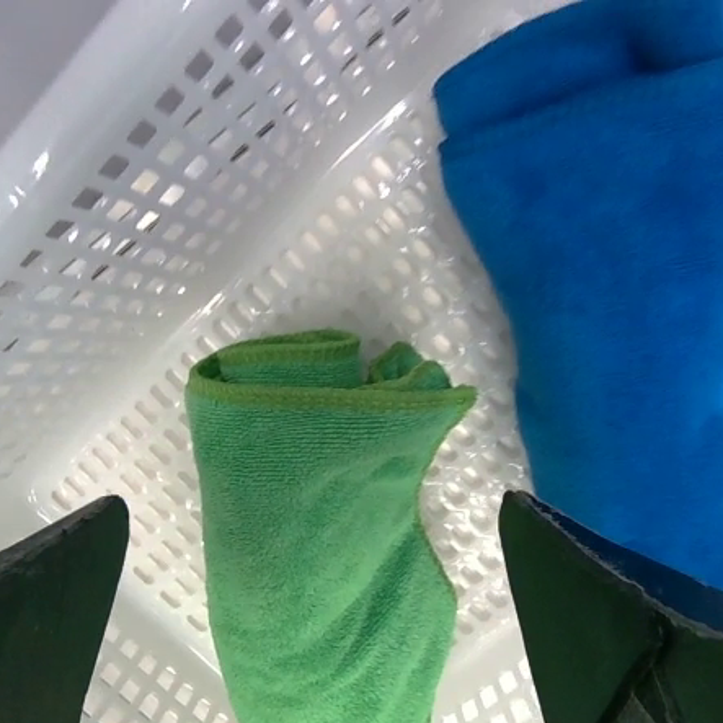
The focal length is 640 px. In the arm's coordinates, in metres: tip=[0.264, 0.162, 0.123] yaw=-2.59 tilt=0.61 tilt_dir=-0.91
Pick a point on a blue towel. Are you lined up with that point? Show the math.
Blue towel: at (612, 146)
Where the gripper would land if lowered vertically: (328, 457)
Error right in the image ≈ 0.072 m
Error up in the image ≈ 0.084 m
Image right, in the arm's axes = (cos(yaw), sin(yaw)) = (cos(-2.59), sin(-2.59)) = (-0.852, -0.524)
Image up, in the arm's axes = (-sin(yaw), cos(yaw)) = (0.524, -0.852)
Move = error right × image right + error up × image up = 0.072 × (-0.852, -0.524) + 0.084 × (0.524, -0.852) = (-0.017, -0.109) m
New position = tip + move = (0.264, 0.162) + (-0.017, -0.109) = (0.247, 0.053) m
Distance to move = √((-0.017)² + (-0.109)²) = 0.110 m
Lined up (within 0.02 m)? 0.110 ≥ 0.02, so no
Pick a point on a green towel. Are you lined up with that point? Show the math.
Green towel: at (330, 591)
Where the gripper would land if lowered vertically: (328, 457)
Error right in the image ≈ 0.000 m
Error up in the image ≈ -0.046 m
Image right, in the arm's axes = (cos(yaw), sin(yaw)) = (cos(-2.59), sin(-2.59)) = (-0.852, -0.524)
Image up, in the arm's axes = (-sin(yaw), cos(yaw)) = (0.524, -0.852)
Move = error right × image right + error up × image up = 0.000 × (-0.852, -0.524) + (-0.046) × (0.524, -0.852) = (-0.024, 0.039) m
New position = tip + move = (0.264, 0.162) + (-0.024, 0.039) = (0.240, 0.201) m
Distance to move = √((-0.024)² + 0.039²) = 0.046 m
Lined up (within 0.02 m)? 0.046 ≥ 0.02, so no
